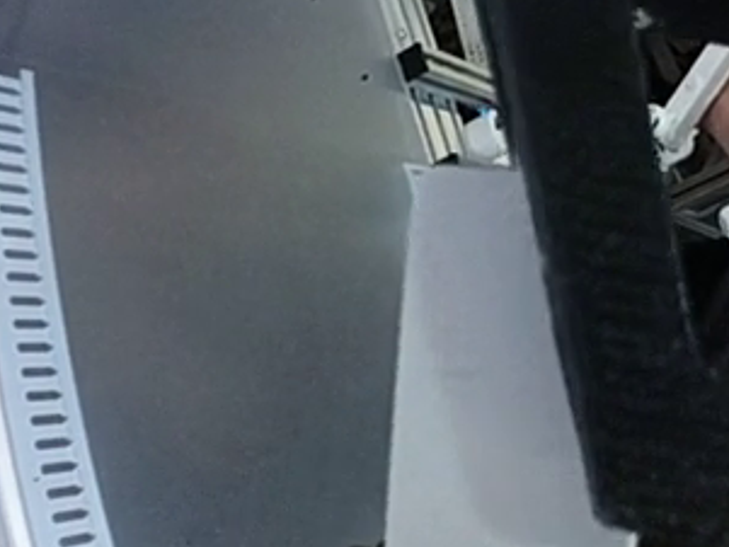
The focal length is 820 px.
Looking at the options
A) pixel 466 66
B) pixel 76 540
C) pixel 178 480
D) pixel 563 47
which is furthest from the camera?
pixel 466 66

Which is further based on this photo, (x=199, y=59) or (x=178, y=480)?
(x=199, y=59)

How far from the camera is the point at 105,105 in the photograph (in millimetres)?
443

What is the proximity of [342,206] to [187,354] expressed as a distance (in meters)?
0.192

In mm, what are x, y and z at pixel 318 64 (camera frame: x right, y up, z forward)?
(-37, 160, 621)

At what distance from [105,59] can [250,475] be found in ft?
0.803

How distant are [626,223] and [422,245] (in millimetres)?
24

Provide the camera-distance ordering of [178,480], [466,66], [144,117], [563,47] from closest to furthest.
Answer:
[563,47] → [178,480] → [144,117] → [466,66]

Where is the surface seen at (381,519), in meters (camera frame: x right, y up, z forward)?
(0.008, -0.150, 0.493)

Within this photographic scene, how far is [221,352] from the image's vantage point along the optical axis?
44.8cm

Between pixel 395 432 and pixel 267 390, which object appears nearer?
pixel 395 432

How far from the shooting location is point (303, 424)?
475 mm

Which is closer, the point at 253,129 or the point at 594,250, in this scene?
the point at 594,250

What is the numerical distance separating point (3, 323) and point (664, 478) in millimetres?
346

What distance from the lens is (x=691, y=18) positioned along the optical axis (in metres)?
0.088

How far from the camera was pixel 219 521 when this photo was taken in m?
0.404

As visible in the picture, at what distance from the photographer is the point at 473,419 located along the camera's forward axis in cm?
7.6

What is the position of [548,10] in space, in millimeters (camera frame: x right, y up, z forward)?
(13, 19, 57)

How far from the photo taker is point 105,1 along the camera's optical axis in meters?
0.466

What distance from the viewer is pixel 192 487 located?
1.311 ft

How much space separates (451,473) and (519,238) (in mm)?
23

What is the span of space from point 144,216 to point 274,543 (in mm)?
186

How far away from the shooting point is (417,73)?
0.717 meters
